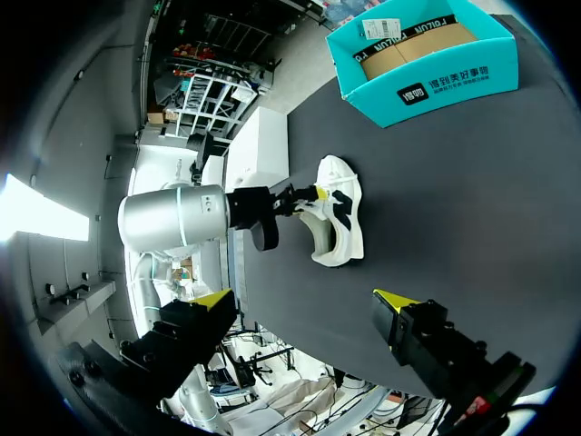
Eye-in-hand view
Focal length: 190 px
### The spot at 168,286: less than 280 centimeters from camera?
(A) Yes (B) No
A

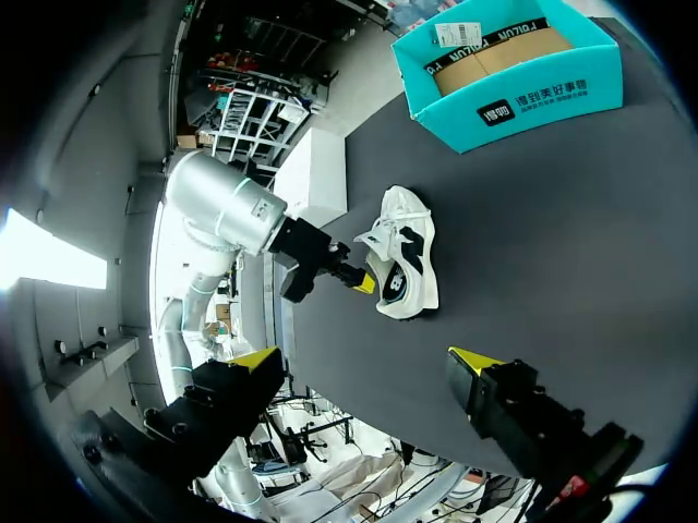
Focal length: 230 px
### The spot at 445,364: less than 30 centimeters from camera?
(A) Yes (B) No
B

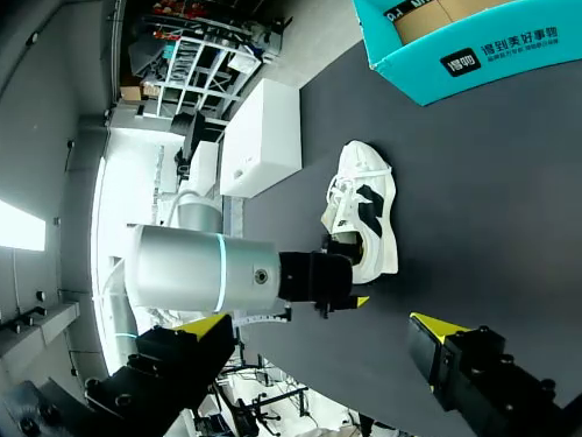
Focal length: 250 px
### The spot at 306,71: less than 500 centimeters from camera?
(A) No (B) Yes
B

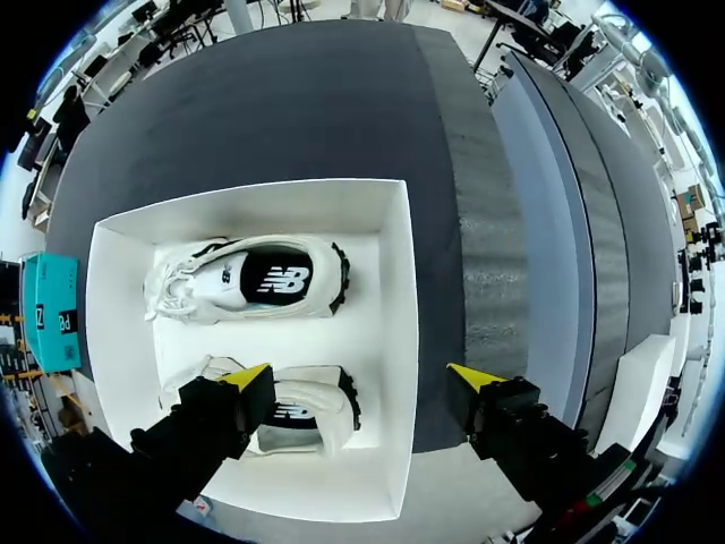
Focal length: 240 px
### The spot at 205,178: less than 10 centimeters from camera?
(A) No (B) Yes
A

